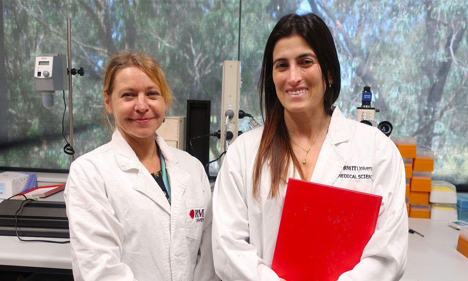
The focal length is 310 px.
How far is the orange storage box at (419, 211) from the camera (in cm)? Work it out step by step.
Edges: (409, 211), (430, 211)
Real size ≈ 13.2 cm
Apparent size = 430 − 409 = 21 px
Distance = focal length × real size ÷ apparent size = 310 × 13.2 ÷ 21 = 194.9 cm
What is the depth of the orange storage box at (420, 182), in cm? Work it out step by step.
Edges: (410, 181), (431, 181)
Real size ≈ 13.0 cm
Apparent size = 431 − 410 = 21 px
Distance = focal length × real size ÷ apparent size = 310 × 13.0 ÷ 21 = 191.9 cm
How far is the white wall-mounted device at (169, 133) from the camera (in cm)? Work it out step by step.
Edges: (174, 116), (174, 147)
Real size ≈ 21.7 cm
Apparent size = 147 − 116 = 31 px
Distance = focal length × real size ÷ apparent size = 310 × 21.7 ÷ 31 = 217.0 cm
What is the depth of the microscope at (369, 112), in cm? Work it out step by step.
Edges: (363, 88), (390, 136)
Real size ≈ 30.8 cm
Apparent size = √((390 − 363)² + (136 − 88)²) = 55 px
Distance = focal length × real size ÷ apparent size = 310 × 30.8 ÷ 55 = 173.6 cm
